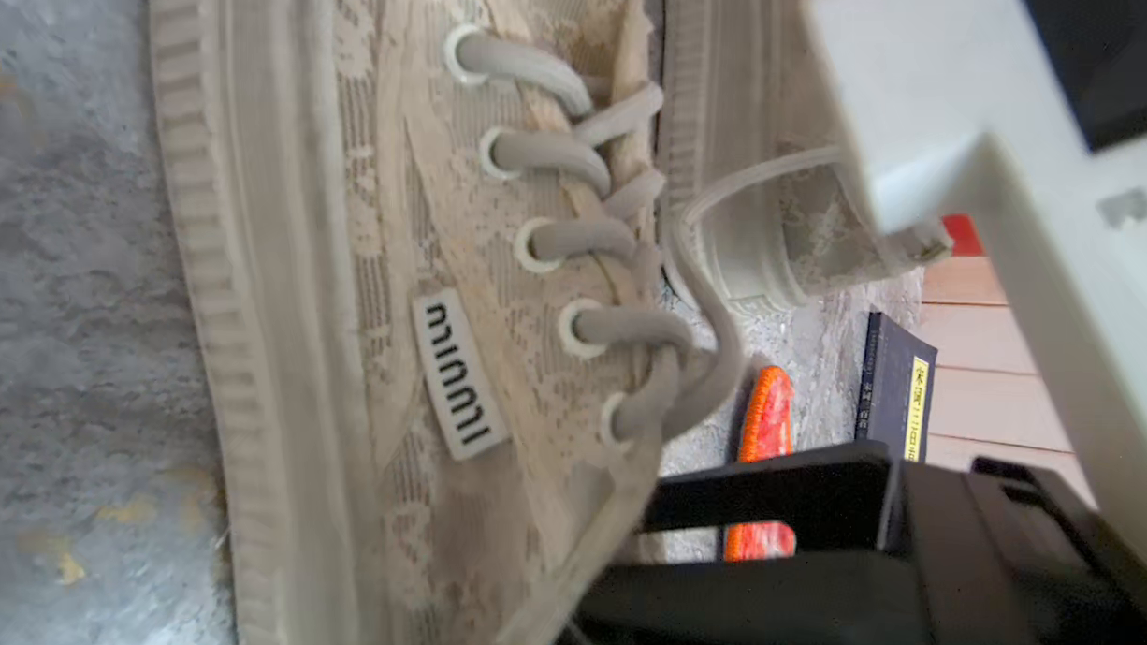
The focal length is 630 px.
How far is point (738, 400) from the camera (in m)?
0.306
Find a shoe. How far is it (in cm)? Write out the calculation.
Location: (410, 99)
Opposite edges: (197, 318), (654, 250)
Size in the image = sqrt((654 - 197)**2 + (318 - 250)**2) = 462 px
Physical size ~ 7.7 cm
Depth = focal length * physical size / size in the image = 630 * 7.7 / 462 = 10.5 cm
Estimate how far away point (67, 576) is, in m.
0.105
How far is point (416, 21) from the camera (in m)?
0.101
